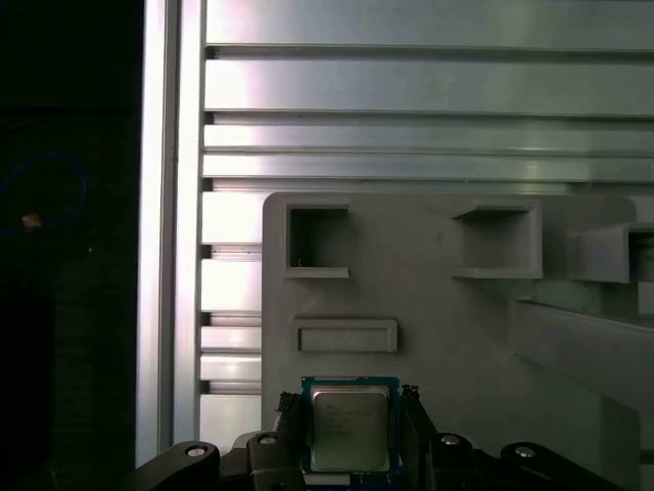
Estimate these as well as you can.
how wide would u say the small square silvery cpu is
1.1 inches
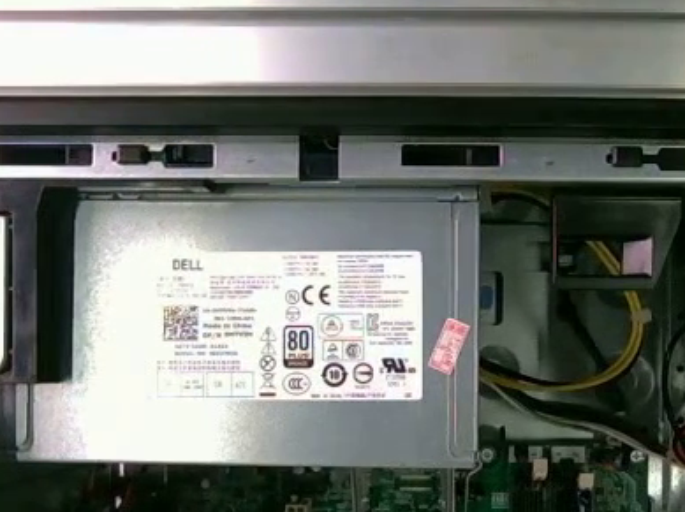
how wide would u say the large grey power supply is
3.0 inches
